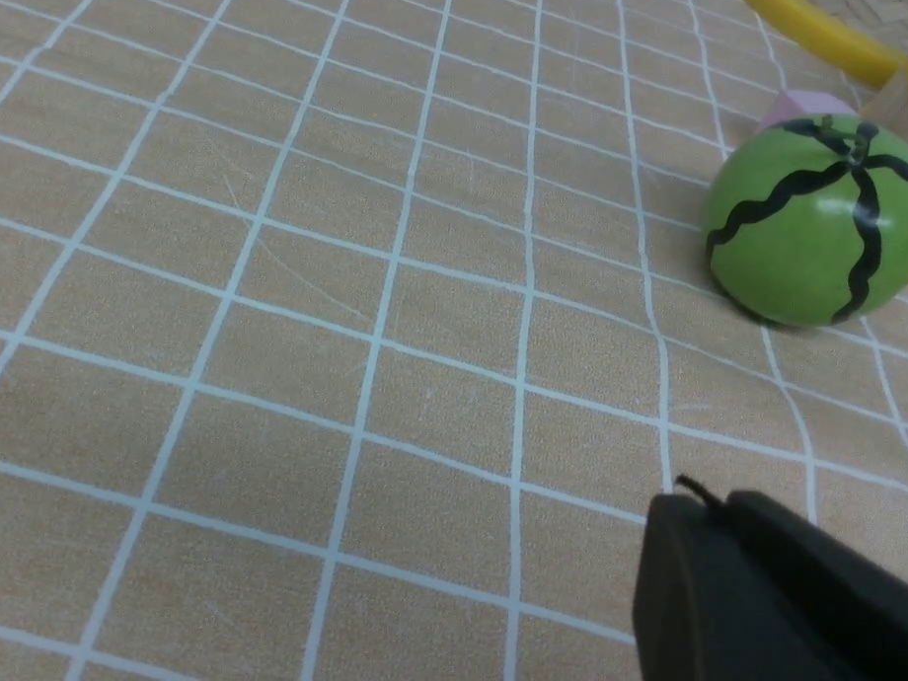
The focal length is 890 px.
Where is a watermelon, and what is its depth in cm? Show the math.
Location: (819, 210)
Edge pixels: (788, 120), (849, 317)
Apparent size = √((849 − 788)² + (317 − 120)²) = 206 px
True size ≈ 7.2 cm
Distance from the camera = focal length × true size / apparent size = 890 × 7.2 / 206 = 31.1 cm
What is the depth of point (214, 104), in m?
0.333
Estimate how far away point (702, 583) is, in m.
0.093
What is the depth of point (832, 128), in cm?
30.4
